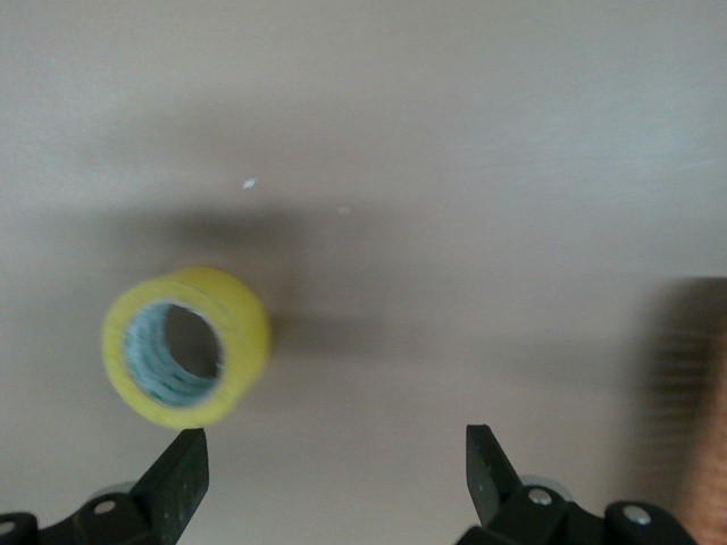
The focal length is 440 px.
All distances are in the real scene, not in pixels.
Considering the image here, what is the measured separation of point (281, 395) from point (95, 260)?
18.2 centimetres

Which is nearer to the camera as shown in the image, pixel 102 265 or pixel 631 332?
pixel 631 332

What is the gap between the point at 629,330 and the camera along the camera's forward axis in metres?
0.298

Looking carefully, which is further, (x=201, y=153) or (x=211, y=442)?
(x=211, y=442)

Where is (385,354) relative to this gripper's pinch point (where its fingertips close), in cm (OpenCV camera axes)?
(2.5, 0.0, 16.4)

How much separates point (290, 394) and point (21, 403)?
9.68 inches

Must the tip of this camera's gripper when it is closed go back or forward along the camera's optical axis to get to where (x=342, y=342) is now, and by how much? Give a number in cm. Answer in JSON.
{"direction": "forward", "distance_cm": 16.6}

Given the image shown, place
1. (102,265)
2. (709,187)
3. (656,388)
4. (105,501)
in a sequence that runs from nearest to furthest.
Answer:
1. (105,501)
2. (709,187)
3. (656,388)
4. (102,265)

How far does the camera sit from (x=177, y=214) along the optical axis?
0.329 m

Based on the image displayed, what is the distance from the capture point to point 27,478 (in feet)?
1.290

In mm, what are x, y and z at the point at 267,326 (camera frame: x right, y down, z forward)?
(-75, 40, 336)

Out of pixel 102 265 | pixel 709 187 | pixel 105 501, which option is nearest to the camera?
pixel 105 501

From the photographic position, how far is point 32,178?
0.339m

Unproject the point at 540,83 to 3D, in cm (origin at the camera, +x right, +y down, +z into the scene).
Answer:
(11.1, -12.2, 27.8)

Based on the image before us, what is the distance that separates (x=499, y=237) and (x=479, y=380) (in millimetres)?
105

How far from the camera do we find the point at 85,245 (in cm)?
34.4

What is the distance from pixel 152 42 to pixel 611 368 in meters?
0.394

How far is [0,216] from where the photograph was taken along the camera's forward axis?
0.350 m

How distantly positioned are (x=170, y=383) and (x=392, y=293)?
0.582 feet

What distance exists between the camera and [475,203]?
0.298m

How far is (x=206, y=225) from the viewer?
1.073 feet

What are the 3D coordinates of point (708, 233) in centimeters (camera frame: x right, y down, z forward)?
(22.1, -2.6, 28.1)

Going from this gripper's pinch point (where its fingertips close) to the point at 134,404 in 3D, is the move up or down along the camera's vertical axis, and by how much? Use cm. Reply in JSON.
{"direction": "down", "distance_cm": 3.1}

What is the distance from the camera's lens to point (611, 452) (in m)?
0.315

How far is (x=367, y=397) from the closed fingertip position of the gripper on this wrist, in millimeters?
176

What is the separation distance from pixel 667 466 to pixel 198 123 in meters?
0.414

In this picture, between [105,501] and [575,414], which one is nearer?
[105,501]
